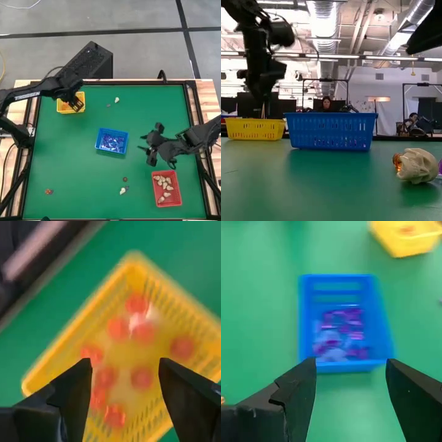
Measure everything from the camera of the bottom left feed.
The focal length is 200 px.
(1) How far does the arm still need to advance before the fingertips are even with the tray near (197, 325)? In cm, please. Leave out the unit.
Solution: 4.0
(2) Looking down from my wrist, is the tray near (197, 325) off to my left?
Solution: no
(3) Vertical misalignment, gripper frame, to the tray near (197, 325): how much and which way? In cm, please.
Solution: up: 1.2
